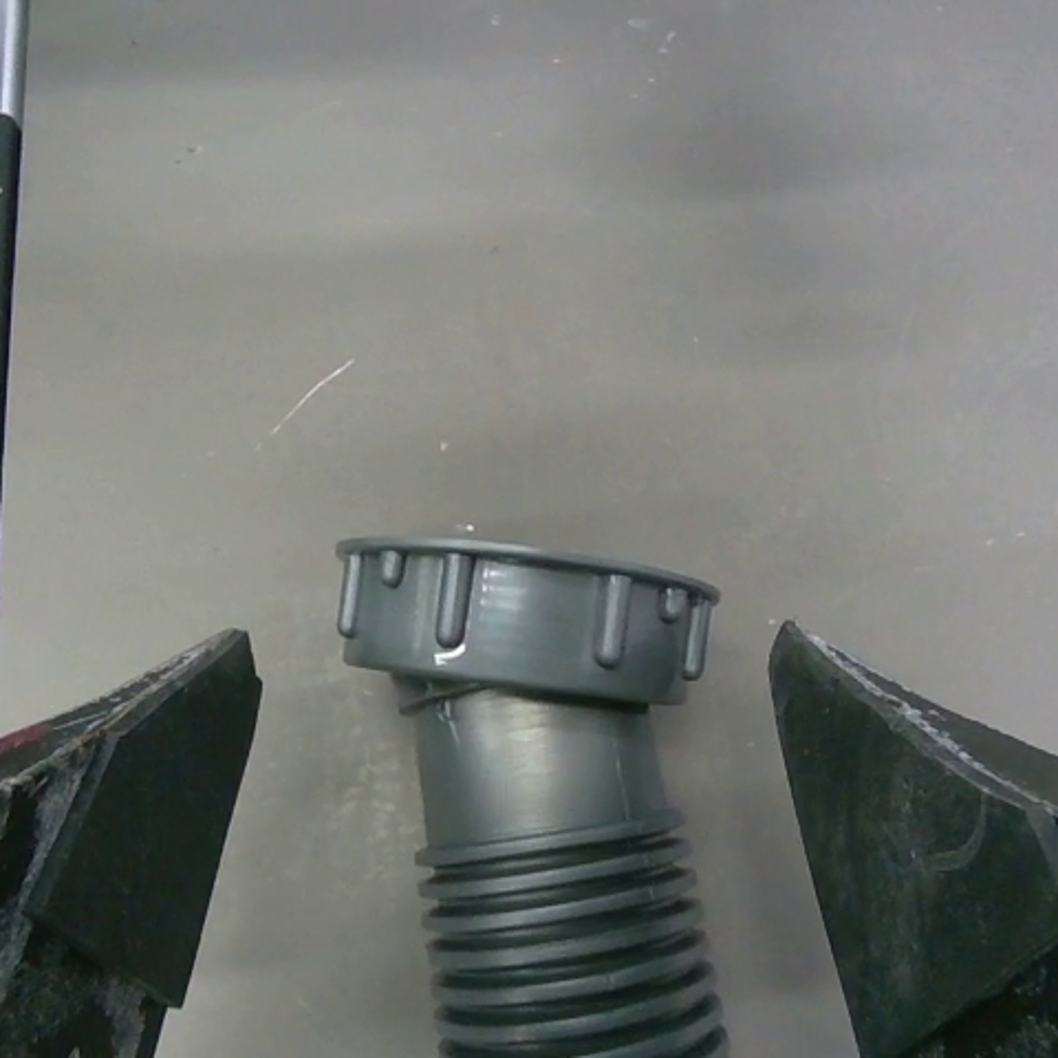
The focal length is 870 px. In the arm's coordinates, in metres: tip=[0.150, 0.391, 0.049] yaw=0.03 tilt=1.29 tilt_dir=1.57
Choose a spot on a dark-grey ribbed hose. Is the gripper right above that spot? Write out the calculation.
Dark-grey ribbed hose: at (527, 655)
Spot straight below the gripper: (518, 653)
Offset right in the image ≈ -0.001 m
Offset up in the image ≈ -0.007 m
Image right, in the arm's axes = (cos(yaw), sin(yaw)) = (cos(0.03), sin(0.03)) = (1.000, 0.030)
Image up, in the arm's axes = (-sin(yaw), cos(yaw)) = (-0.030, 1.000)
Move = offset right * image right + offset up * image up = -0.001 * (1.000, 0.030) + (-0.007) * (-0.030, 1.000) = (-0.001, -0.007) m
New position = tip + move = (0.150, 0.391) + (-0.001, -0.007) = (0.149, 0.384) m
Length of the move = sqrt((-0.001)^2 + (-0.007)^2) = 0.007 m
Lined up (within 0.02 m)? 0.007 < 0.02, so yes
